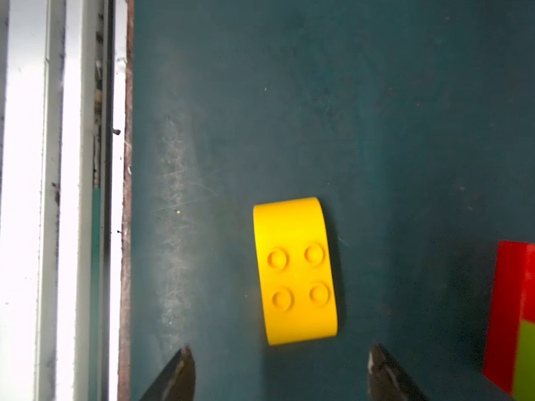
The yellow round-topped brick measures thirty-three millimetres across.
For the yellow round-topped brick versus the metal rail, the deeper object is the metal rail.
distance from the yellow round-topped brick near x=295, y=270 to the metal rail near x=29, y=213 is roughly one hundred forty-one millimetres
